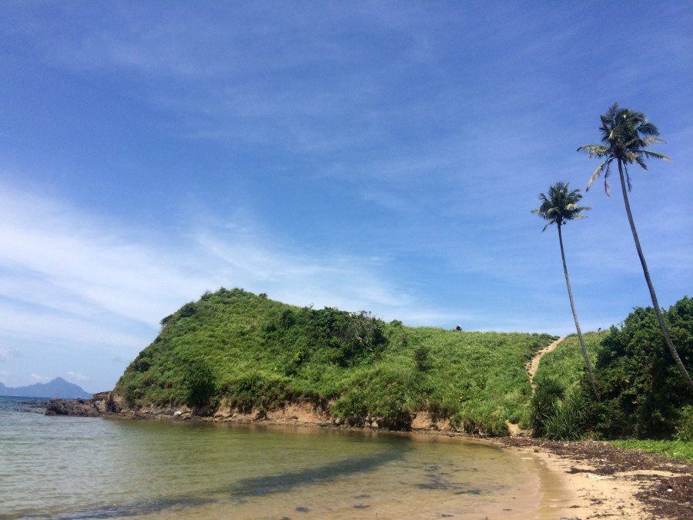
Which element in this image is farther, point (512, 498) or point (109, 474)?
point (109, 474)

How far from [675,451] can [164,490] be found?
19720 millimetres

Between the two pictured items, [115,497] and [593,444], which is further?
[593,444]

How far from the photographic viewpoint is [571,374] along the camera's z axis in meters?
31.2

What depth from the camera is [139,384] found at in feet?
156

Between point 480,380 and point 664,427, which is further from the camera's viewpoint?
point 480,380

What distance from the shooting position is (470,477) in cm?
1533

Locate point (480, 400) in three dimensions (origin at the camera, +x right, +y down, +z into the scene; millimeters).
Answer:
(11059, 11664, 33250)

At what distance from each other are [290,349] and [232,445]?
27.1 meters

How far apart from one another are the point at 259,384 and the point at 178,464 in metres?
26.3

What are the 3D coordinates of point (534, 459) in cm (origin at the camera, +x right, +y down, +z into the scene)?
(904, 958, 1930)

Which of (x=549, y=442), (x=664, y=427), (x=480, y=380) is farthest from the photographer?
(x=480, y=380)

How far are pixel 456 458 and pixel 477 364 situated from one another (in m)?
21.3

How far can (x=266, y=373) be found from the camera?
44.5 metres

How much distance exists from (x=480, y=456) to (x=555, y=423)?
26.9 feet

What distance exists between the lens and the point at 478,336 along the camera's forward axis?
5000 centimetres

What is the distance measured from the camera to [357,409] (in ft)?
121

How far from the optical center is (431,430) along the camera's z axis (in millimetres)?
33438

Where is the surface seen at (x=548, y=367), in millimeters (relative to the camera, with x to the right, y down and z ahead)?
(18477, 9784, 36719)

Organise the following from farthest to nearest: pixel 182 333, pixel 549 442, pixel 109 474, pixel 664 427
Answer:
pixel 182 333, pixel 549 442, pixel 664 427, pixel 109 474

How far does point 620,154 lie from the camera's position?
2292cm

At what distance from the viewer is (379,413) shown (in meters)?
35.8

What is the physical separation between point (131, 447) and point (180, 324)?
123 ft
